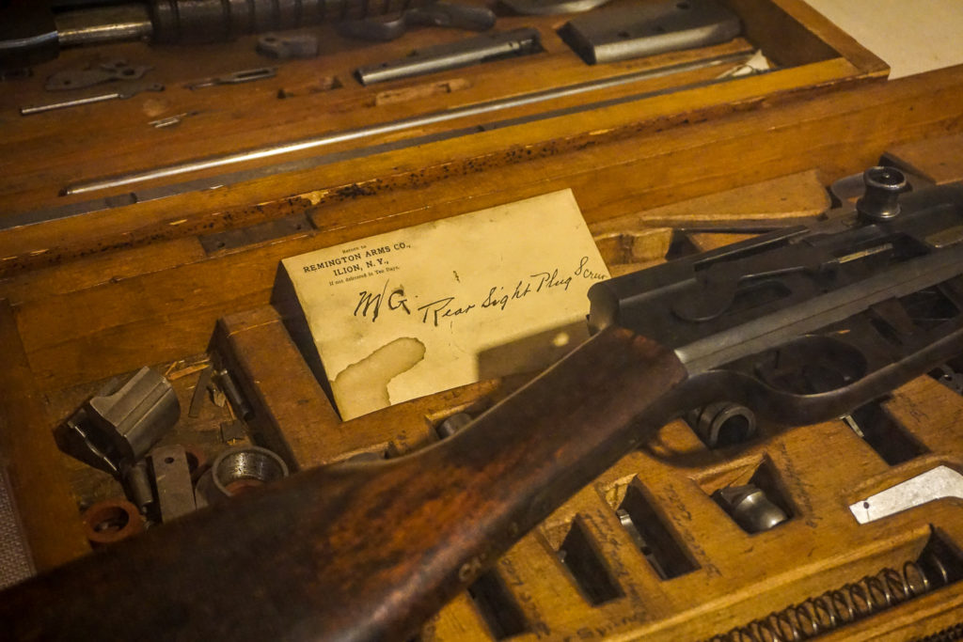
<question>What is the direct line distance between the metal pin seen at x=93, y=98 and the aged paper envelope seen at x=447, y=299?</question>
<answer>286 mm</answer>
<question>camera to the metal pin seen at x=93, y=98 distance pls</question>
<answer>997 mm</answer>
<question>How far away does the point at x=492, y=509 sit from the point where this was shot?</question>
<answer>682 mm</answer>
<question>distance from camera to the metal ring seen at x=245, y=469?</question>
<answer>802 mm</answer>
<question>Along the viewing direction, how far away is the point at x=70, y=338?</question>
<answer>836 mm</answer>
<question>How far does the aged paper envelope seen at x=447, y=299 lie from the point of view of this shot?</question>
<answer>869 mm</answer>
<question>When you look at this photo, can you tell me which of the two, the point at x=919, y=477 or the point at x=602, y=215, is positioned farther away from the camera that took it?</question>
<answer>the point at x=602, y=215</answer>
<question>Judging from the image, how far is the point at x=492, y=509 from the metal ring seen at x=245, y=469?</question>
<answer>172 mm</answer>
